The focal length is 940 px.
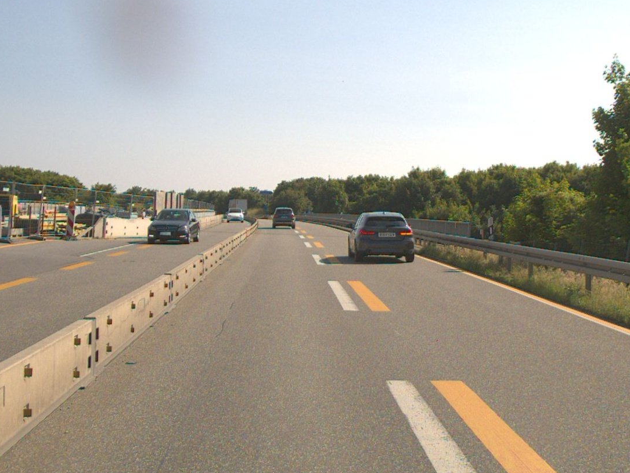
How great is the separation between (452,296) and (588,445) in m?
10.8

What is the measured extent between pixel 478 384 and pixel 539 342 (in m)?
2.93

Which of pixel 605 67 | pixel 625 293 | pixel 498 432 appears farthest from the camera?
pixel 605 67

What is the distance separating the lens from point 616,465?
5.91 m

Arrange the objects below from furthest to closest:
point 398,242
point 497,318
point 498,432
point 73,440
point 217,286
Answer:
point 398,242 > point 217,286 > point 497,318 > point 498,432 > point 73,440

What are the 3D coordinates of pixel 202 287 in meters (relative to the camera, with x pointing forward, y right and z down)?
(18.79, -2.25, 0.96)

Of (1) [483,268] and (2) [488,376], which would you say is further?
(1) [483,268]

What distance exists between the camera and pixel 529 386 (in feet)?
28.0

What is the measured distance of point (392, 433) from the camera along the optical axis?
6653 millimetres

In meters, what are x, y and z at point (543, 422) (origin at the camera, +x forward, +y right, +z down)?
(7.07, 1.71, 1.32)

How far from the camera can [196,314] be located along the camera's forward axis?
14062mm

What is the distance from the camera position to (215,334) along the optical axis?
1173 cm

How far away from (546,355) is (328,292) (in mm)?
7749

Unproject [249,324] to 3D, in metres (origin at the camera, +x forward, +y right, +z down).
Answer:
(12.79, -0.89, 1.14)

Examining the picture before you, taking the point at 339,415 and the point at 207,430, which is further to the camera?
the point at 339,415

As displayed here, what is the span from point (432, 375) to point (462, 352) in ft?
5.12

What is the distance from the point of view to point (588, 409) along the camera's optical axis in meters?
7.54

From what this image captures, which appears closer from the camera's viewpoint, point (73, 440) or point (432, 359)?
point (73, 440)

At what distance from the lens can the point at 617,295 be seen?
1590 cm

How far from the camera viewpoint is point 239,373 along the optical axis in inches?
354

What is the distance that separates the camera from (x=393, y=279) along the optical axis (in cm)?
2091

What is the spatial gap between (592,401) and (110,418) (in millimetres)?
3919

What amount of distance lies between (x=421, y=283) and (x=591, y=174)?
12.1 metres
